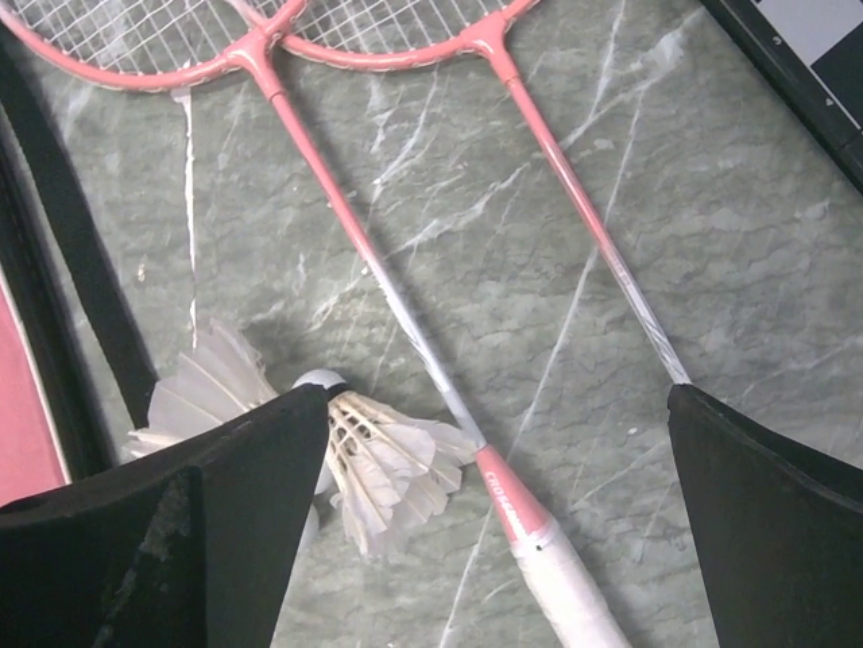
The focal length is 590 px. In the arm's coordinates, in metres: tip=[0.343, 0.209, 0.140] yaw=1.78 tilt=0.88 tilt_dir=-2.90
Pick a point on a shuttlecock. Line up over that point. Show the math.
Shuttlecock: pixel (397, 458)
Spot straight below the gripper: (517, 362)
Error right in the picture: about -0.044 m
Error up in the picture: about -0.033 m
Picture right, in the arm's axes = (cos(yaw), sin(yaw)) = (cos(1.78), sin(1.78)) = (-0.208, 0.978)
Picture up, in the arm's axes = (-sin(yaw), cos(yaw)) = (-0.978, -0.208)
Move = error right * picture right + error up * picture up = -0.044 * (-0.208, 0.978) + (-0.033) * (-0.978, -0.208) = (0.041, -0.036) m
Target = tip + move = (0.343, 0.209) + (0.041, -0.036) = (0.384, 0.173) m
Length of the move = sqrt(0.041^2 + (-0.036)^2) = 0.055 m
Already lined up (within 0.02 m)? 0.055 >= 0.02, so no
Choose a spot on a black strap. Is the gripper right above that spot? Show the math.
Black strap: pixel (50, 169)
Spot straight below the gripper: (517, 362)
Error right in the picture: about -0.225 m
Error up in the picture: about 0.094 m
Picture right, in the arm's axes = (cos(yaw), sin(yaw)) = (cos(1.78), sin(1.78)) = (-0.208, 0.978)
Picture up, in the arm's axes = (-sin(yaw), cos(yaw)) = (-0.978, -0.208)
Move = error right * picture right + error up * picture up = -0.225 * (-0.208, 0.978) + 0.094 * (-0.978, -0.208) = (-0.045, -0.240) m
Target = tip + move = (0.343, 0.209) + (-0.045, -0.240) = (0.298, -0.031) m
Length of the move = sqrt((-0.045)^2 + (-0.240)^2) = 0.244 m
Lined up (within 0.02 m)? 0.244 >= 0.02, so no
